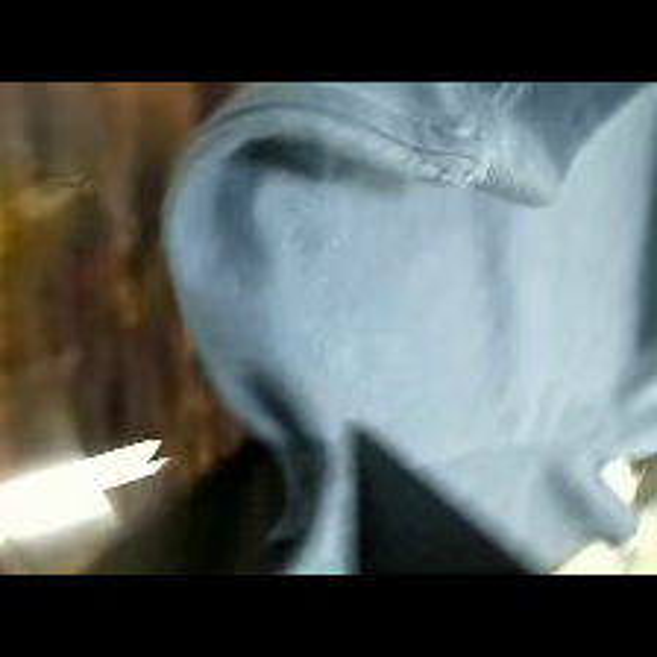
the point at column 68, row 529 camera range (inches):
5.9
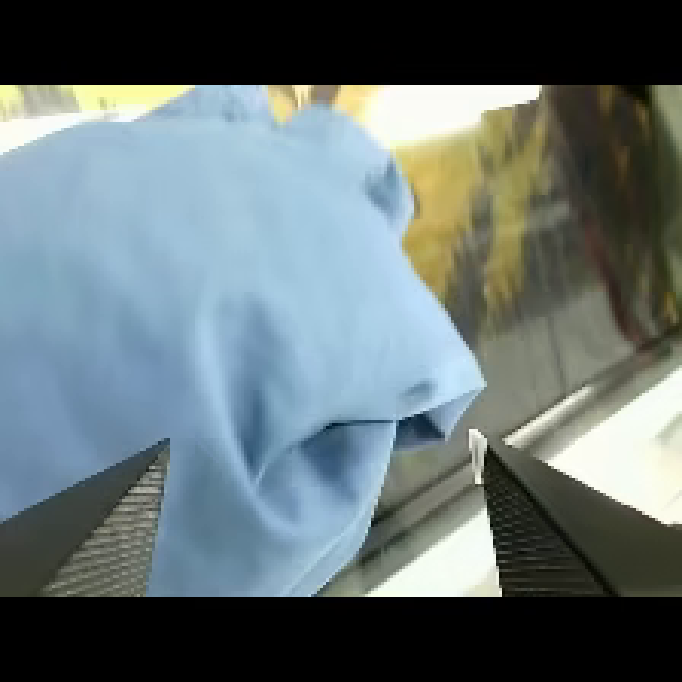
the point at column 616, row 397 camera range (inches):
22.5
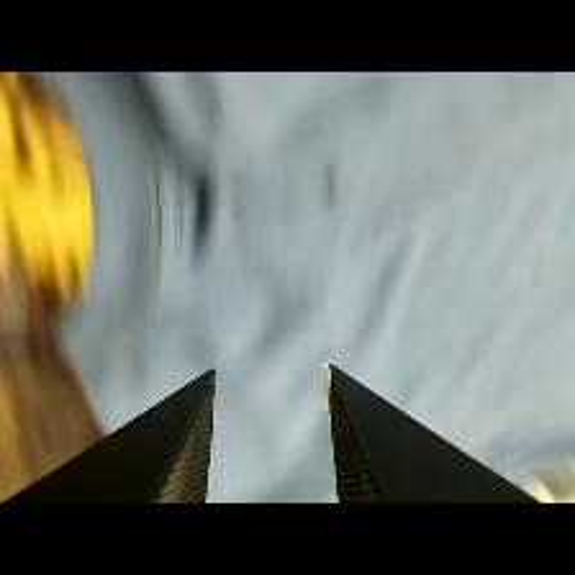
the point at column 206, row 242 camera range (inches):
9.4
